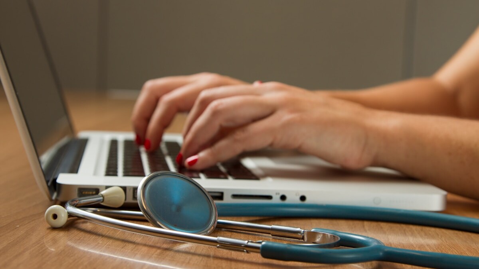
Can you estimate how far the chrome metal tubing at (243, 226) is from the laptop keyboard at (162, 164) in cm? Number only.
=> 15.4
What's the depth to the chrome metal tubing at (243, 226) in cm? Number only.
=> 41.3
the depth at the laptop keyboard in cm? Number only.
=> 55.4
